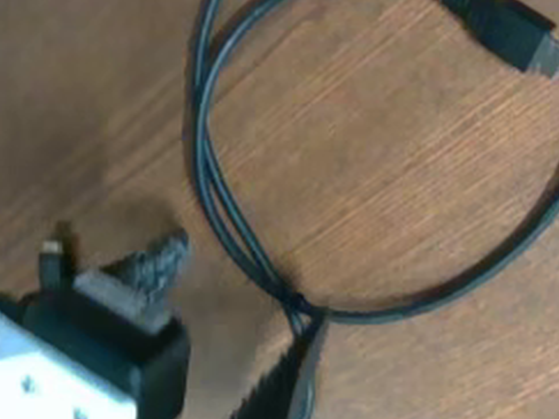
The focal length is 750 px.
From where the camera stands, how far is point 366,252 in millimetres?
322

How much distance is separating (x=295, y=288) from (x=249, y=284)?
22mm

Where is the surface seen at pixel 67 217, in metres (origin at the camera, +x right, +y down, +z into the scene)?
(-0.105, 0.004, 0.374)

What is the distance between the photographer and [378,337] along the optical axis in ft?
1.076

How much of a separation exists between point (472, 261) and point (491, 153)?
0.045m

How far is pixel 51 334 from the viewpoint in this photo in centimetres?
19.8

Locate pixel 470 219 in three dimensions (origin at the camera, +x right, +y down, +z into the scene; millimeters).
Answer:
(78, 4, 304)

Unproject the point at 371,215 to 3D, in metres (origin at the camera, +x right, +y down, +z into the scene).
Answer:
(0.039, 0.003, 0.319)

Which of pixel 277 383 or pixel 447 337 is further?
pixel 447 337

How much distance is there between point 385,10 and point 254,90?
2.59 inches

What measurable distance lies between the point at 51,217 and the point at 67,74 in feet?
0.237

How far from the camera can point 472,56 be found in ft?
0.959

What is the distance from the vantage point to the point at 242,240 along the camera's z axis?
342 mm

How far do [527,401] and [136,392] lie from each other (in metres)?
0.184

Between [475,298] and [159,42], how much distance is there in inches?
7.01

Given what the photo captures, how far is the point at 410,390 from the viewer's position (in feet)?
1.074

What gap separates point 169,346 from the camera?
0.209 m

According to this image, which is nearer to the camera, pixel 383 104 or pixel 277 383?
pixel 277 383

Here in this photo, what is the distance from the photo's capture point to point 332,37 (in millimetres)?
311

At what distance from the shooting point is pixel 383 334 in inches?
12.87
